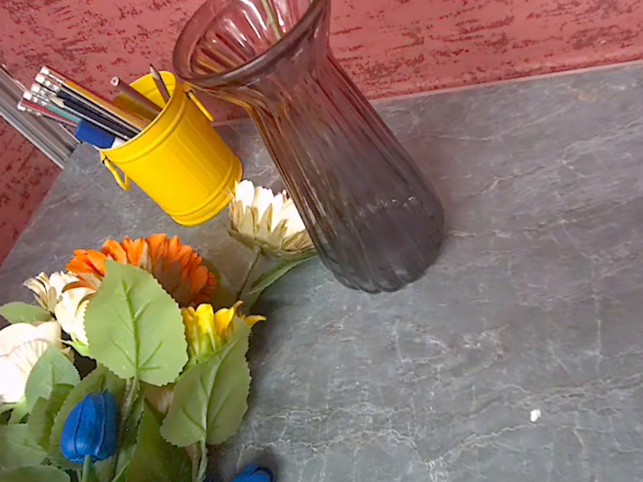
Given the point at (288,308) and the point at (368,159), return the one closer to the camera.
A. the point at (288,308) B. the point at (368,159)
B. the point at (368,159)
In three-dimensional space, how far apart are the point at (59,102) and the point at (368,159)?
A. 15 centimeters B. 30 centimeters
B. 30 centimeters
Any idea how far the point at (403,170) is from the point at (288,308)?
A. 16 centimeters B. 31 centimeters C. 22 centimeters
A. 16 centimeters
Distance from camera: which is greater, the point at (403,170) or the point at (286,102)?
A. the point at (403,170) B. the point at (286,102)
A. the point at (403,170)
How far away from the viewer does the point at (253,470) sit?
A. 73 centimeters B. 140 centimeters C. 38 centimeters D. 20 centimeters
C. 38 centimeters
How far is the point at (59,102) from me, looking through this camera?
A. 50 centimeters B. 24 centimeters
A. 50 centimeters
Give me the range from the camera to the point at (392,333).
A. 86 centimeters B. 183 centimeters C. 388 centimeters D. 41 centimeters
D. 41 centimeters
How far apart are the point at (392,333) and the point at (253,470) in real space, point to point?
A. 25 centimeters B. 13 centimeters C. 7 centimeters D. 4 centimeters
B. 13 centimeters
